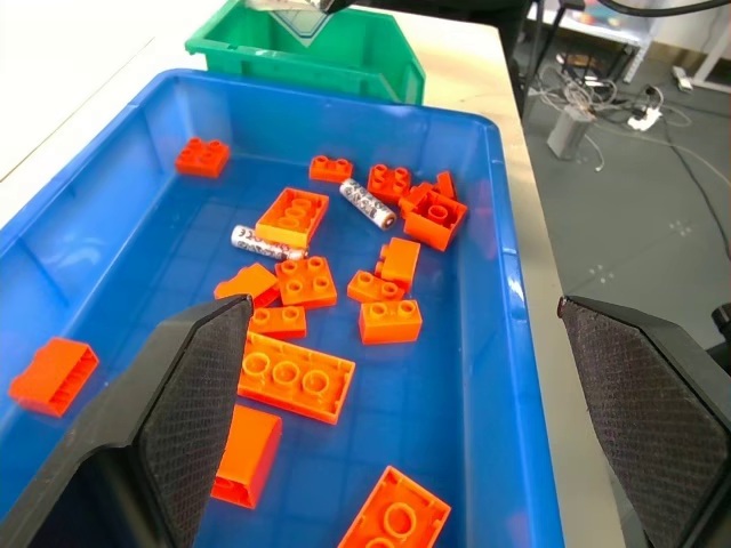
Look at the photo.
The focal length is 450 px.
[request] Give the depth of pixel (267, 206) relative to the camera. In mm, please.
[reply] 307 mm
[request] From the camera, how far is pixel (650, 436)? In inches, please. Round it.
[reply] 3 in
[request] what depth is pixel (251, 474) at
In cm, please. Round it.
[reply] 17 cm
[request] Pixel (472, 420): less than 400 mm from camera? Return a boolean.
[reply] true
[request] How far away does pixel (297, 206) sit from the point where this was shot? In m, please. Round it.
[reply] 0.29 m
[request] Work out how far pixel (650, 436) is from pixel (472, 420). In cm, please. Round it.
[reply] 14 cm
